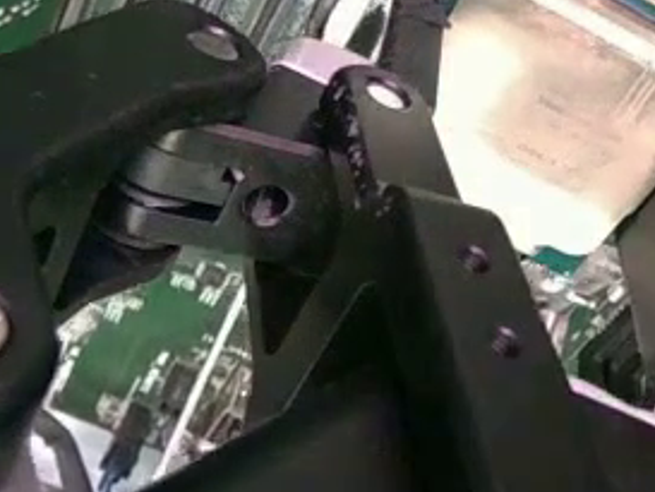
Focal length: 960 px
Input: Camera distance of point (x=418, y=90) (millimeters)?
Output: 122 mm.
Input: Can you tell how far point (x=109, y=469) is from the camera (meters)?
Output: 0.23 m.
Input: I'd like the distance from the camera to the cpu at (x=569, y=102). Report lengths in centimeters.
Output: 14 cm.
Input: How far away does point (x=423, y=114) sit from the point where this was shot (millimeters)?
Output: 112 mm.
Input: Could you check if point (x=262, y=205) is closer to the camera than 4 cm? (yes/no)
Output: No.
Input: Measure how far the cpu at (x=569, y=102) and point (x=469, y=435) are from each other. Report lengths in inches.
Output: 3 in.
